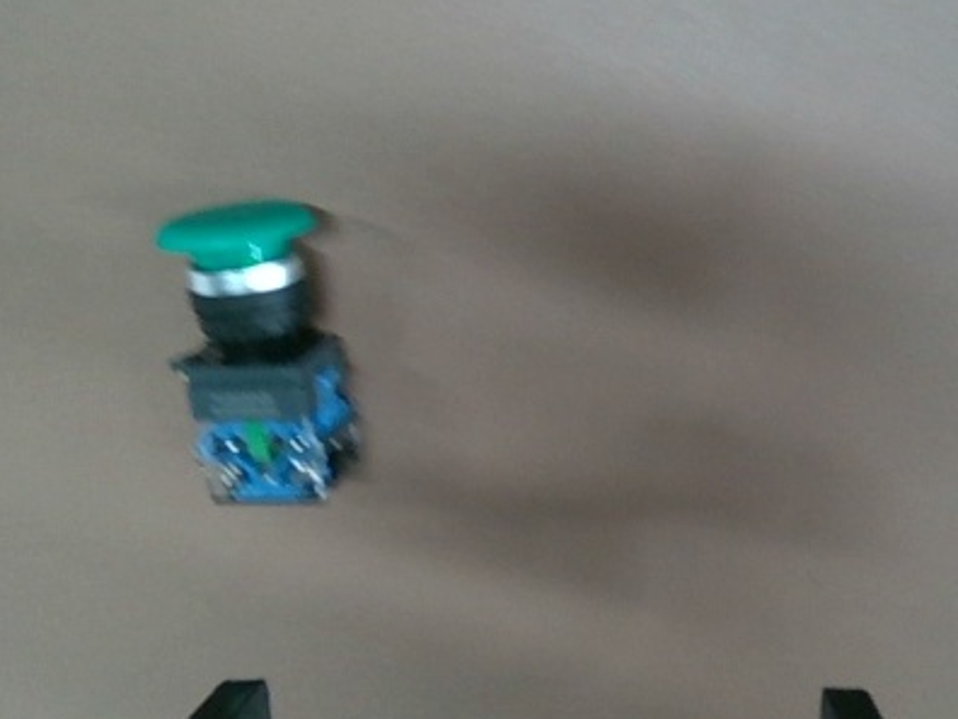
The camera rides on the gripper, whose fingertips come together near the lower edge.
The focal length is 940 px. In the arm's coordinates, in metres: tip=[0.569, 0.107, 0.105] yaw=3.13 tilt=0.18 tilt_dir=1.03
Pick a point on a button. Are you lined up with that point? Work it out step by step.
Button: pixel (252, 364)
Going straight down, the gripper lands at: (611, 469)
Offset right in the image ≈ -0.091 m
Offset up in the image ≈ 0.037 m
Image right, in the arm's axes = (cos(yaw), sin(yaw)) = (cos(3.13), sin(3.13)) = (-1.000, 0.012)
Image up, in the arm's axes = (-sin(yaw), cos(yaw)) = (-0.012, -1.000)
Move = offset right × image right + offset up × image up = -0.091 × (-1.000, 0.012) + 0.037 × (-0.012, -1.000) = (0.091, -0.038) m
Target = tip + move = (0.569, 0.107) + (0.091, -0.038) = (0.660, 0.069) m
Distance to move = √(0.091² + (-0.038)²) = 0.099 m
Lined up (within 0.02 m)? 0.099 ≥ 0.02, so no
